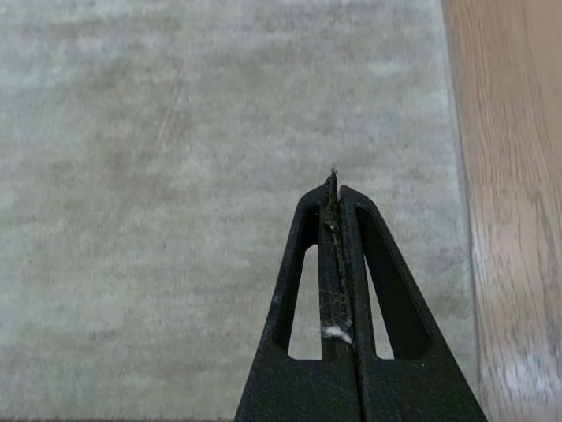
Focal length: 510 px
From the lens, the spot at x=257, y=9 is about 35.6 inches away.
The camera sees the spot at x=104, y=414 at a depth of 26.4 inches.
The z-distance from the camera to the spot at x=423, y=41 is 33.6 inches.
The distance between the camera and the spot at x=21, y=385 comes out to 27.4 inches.
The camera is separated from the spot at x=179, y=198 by 30.6 inches.
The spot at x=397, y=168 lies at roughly 30.2 inches from the camera.
